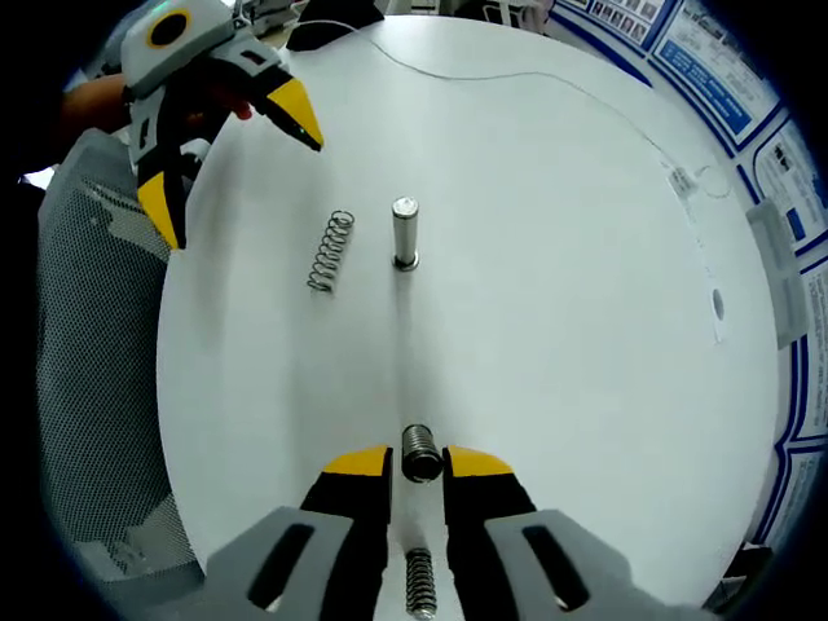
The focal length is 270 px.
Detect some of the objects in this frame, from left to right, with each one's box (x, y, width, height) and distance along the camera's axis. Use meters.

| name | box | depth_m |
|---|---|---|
| metal spring | [307, 210, 49, 82] | 0.165 |
| silver metal pin | [392, 197, 27, 75] | 0.110 |

